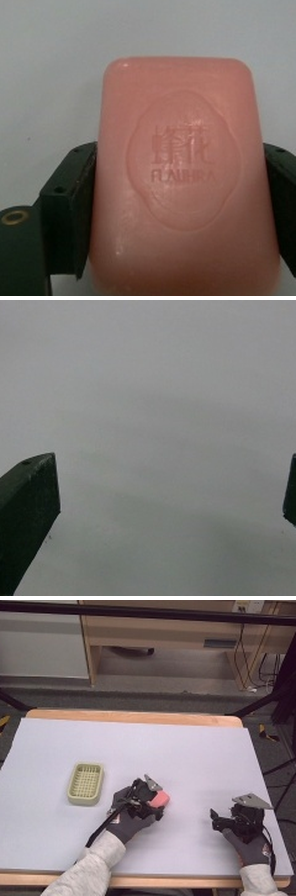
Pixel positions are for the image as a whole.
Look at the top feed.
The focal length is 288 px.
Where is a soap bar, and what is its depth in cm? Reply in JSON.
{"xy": [185, 180], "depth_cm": 7.2}
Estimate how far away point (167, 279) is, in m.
0.067
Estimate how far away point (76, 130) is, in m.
0.121
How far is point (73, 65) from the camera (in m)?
0.133
